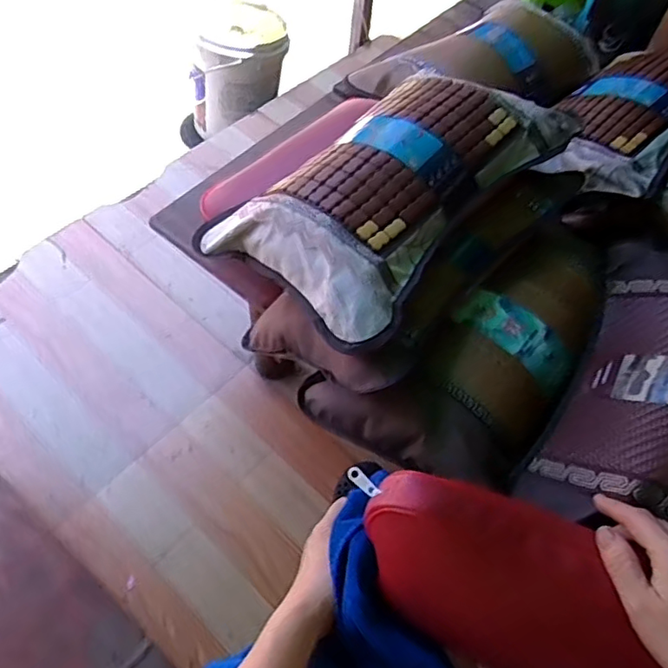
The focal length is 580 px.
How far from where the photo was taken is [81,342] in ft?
4.097

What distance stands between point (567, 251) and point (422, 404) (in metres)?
0.323

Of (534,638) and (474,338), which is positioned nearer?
(534,638)

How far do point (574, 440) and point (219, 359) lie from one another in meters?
0.778

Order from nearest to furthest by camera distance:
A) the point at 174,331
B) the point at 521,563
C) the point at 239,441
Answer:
the point at 521,563, the point at 239,441, the point at 174,331

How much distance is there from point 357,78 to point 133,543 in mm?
940

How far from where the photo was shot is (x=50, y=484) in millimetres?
1094

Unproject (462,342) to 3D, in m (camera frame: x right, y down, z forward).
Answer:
(0.158, 0.010, 0.708)

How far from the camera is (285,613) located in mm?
457

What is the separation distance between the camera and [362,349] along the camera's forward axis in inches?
23.88

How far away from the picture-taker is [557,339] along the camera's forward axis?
0.725m

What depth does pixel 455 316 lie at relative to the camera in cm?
72.9

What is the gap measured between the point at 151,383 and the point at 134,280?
0.284m

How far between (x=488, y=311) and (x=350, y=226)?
0.219 m

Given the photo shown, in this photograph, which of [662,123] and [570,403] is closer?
[570,403]

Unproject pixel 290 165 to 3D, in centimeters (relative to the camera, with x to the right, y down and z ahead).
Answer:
(-6.3, -24.4, 83.5)

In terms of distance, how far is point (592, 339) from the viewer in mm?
749

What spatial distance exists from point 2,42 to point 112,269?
1.191m

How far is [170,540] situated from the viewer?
1044mm

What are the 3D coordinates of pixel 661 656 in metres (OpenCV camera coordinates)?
(0.208, 0.205, 0.367)

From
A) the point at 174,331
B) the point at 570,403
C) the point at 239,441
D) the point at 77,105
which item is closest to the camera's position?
the point at 570,403

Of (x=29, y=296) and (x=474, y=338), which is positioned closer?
(x=474, y=338)

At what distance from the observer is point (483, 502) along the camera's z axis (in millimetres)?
420
